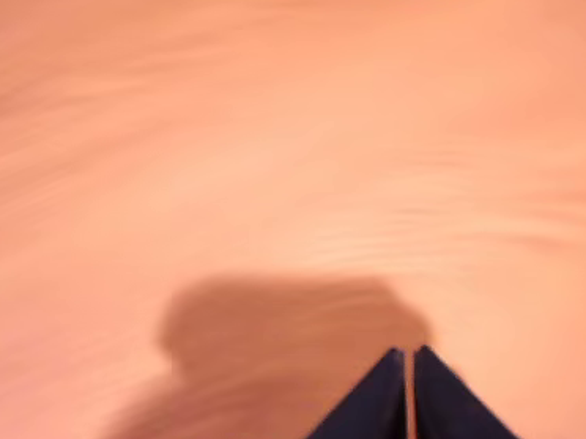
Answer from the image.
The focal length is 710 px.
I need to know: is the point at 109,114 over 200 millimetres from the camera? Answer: yes
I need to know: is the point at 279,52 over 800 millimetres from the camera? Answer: no
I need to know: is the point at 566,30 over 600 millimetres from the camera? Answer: no
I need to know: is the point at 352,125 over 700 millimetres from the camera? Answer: no
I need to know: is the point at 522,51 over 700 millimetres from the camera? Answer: no
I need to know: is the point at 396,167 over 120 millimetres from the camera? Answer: yes
